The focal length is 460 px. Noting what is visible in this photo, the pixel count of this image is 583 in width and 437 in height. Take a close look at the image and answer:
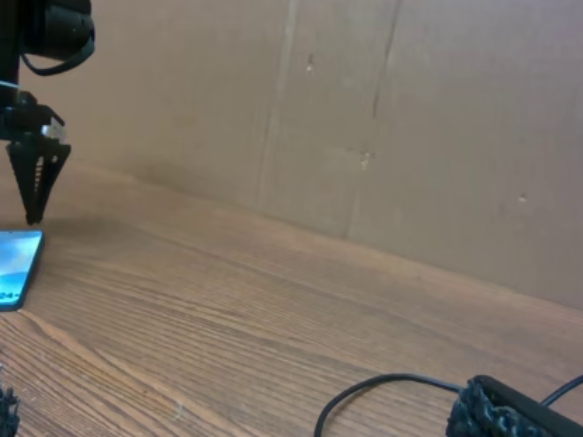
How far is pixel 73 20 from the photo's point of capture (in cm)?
41.8

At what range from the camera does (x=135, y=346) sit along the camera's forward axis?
0.380 metres

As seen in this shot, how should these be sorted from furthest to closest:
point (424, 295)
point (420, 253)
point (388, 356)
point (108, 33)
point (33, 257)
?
point (108, 33)
point (420, 253)
point (424, 295)
point (33, 257)
point (388, 356)

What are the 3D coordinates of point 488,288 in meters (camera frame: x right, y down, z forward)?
(0.239, 0.087, 0.583)

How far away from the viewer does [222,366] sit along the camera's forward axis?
377 millimetres

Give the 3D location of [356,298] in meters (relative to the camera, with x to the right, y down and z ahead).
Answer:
(0.070, 0.089, 0.512)

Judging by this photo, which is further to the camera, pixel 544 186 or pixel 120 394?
pixel 544 186

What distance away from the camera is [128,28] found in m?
0.710

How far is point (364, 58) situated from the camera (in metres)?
0.590

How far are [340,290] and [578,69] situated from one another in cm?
34.1

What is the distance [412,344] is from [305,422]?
157 mm

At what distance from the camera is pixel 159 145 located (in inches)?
29.32

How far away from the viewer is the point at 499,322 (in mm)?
512

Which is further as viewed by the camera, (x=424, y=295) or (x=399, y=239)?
(x=399, y=239)

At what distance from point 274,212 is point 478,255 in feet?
0.925

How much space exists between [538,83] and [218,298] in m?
0.419

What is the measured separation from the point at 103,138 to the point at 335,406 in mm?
638

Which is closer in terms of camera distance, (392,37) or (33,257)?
(33,257)

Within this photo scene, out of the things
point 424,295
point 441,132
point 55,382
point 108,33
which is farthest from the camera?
point 108,33

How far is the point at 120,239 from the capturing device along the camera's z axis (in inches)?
21.88

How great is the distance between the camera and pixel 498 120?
552 mm

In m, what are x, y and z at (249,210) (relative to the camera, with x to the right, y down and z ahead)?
(-0.067, -0.013, 0.709)

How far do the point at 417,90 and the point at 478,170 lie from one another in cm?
12.1
